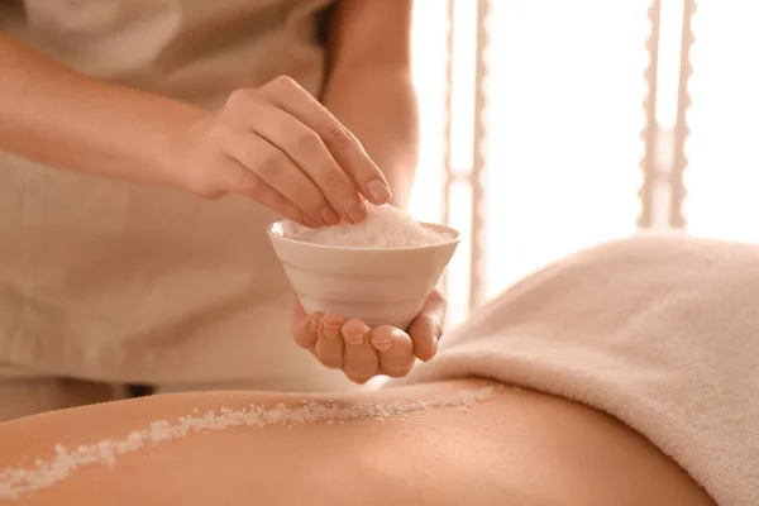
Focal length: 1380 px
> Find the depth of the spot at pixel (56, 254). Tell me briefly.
It's 1027 mm away.
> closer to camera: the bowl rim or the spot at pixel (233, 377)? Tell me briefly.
Should be the bowl rim.
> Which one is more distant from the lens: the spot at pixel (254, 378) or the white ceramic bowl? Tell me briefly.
The spot at pixel (254, 378), by depth.
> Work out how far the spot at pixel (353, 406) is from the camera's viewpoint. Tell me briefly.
The depth is 840 mm.
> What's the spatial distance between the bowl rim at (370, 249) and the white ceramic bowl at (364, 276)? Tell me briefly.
roughly 19 mm
